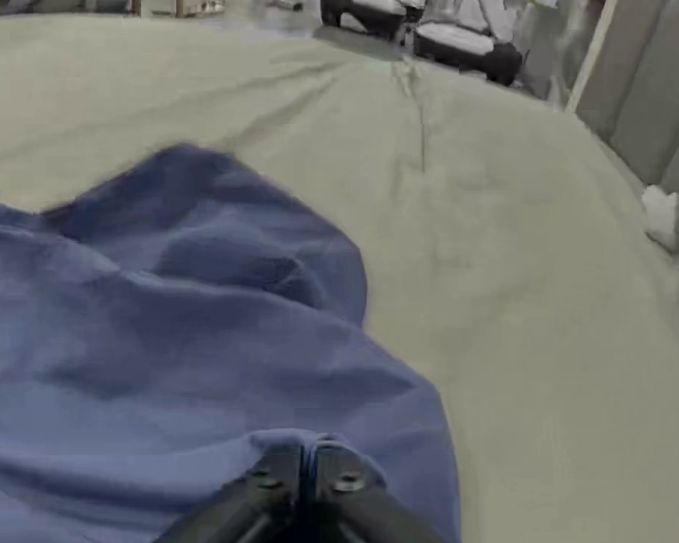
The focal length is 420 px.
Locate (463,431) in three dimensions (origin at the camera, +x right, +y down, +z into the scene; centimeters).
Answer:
(6.1, 7.7, 19.0)

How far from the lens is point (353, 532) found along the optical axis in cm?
7.2

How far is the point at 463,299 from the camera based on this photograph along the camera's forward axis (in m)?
0.259

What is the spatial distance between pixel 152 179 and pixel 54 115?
21.2 centimetres

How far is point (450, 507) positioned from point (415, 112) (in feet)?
1.523

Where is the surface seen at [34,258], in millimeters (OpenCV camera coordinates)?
(-164, -7, 187)

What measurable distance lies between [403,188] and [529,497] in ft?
0.825

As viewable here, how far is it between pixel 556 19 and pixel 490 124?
9.131 ft

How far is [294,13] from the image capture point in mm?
3405

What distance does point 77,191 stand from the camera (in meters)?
0.253

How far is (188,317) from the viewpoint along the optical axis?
7.02 inches

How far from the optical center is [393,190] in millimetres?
337

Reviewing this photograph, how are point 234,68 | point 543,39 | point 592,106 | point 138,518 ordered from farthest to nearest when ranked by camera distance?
point 543,39, point 592,106, point 234,68, point 138,518

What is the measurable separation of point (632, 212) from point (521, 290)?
29.9 centimetres

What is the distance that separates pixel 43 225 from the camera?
20.6 cm

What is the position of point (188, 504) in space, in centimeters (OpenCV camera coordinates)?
(-5.1, 8.0, 12.4)

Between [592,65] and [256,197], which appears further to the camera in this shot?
[592,65]

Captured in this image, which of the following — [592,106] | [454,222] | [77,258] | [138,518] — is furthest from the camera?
[592,106]

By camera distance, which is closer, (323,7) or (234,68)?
(234,68)

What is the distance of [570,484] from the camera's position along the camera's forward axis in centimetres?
17.6

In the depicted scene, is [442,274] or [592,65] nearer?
[442,274]

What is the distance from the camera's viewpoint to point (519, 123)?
576 mm

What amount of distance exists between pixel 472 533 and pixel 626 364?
17.8 centimetres
